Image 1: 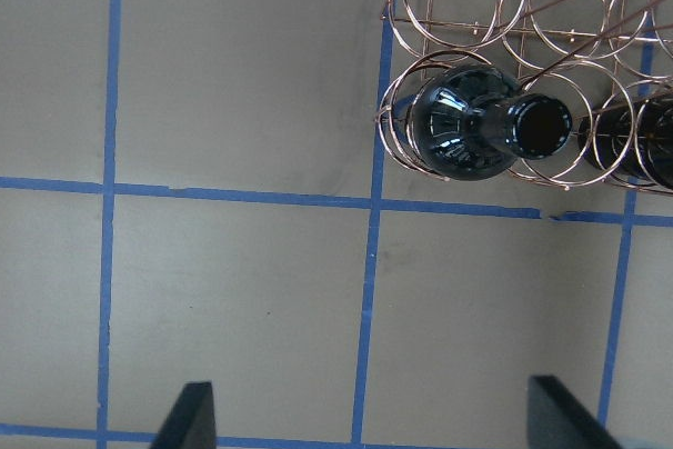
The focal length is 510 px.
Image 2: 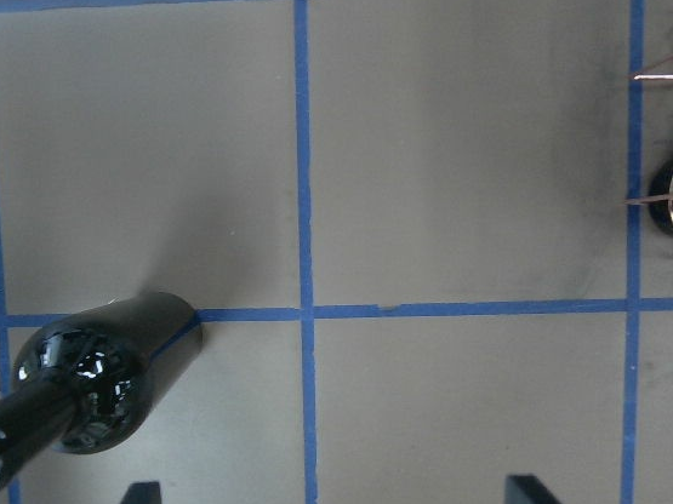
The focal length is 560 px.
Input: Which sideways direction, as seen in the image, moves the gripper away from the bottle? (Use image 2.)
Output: right
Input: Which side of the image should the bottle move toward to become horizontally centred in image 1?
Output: left
